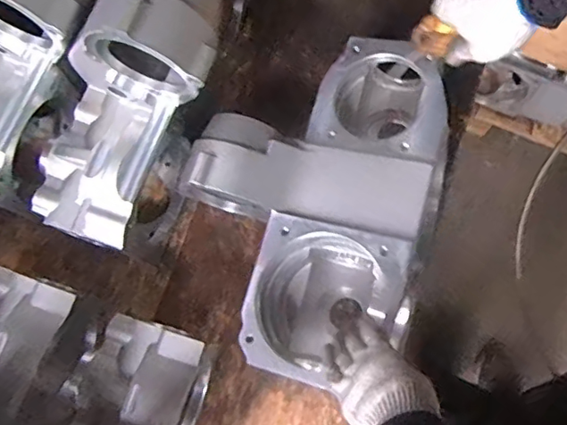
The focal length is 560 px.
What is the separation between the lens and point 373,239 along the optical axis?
2.186ft

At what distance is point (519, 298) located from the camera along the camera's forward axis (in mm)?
1418

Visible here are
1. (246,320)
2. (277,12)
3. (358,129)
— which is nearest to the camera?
(246,320)

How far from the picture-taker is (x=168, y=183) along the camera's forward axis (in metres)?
0.860

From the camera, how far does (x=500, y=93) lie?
4.149 ft

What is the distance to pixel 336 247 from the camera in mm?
721

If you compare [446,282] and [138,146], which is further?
[446,282]

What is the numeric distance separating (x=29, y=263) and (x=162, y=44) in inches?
18.50

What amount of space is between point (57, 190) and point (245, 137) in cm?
25.5

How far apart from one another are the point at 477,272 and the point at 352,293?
0.753m

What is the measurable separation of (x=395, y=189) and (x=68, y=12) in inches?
16.84

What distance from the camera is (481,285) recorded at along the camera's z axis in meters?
1.425

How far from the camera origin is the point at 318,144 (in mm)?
734

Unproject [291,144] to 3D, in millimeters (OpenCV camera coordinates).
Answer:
(11, -89, 732)

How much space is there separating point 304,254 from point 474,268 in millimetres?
838

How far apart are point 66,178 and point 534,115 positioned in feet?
3.386

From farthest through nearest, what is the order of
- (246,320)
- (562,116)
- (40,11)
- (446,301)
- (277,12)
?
(446,301) → (562,116) → (277,12) → (246,320) → (40,11)

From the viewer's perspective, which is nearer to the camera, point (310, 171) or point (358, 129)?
point (310, 171)

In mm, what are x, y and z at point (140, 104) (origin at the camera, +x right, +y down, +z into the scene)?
(-180, -136, 717)

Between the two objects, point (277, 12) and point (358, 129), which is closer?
point (358, 129)

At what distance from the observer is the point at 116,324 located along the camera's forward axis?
2.350 ft

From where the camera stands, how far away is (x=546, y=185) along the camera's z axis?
4.667 feet

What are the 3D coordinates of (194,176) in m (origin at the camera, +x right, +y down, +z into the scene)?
(-0.110, -0.045, 0.702)
